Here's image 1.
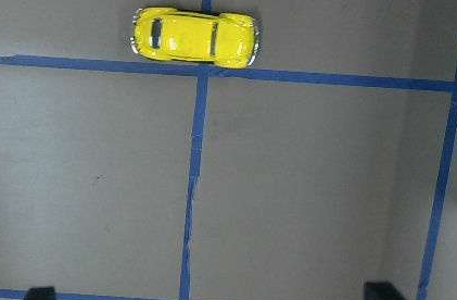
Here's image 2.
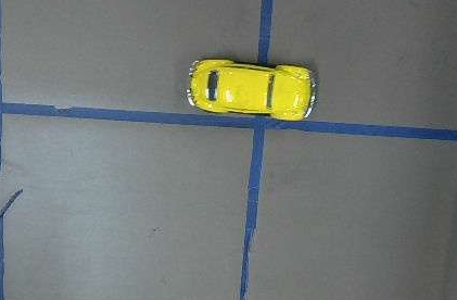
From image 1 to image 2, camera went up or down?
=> Up.
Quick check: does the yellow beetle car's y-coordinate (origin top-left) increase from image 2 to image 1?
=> No.
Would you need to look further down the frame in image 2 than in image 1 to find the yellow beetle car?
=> Yes.
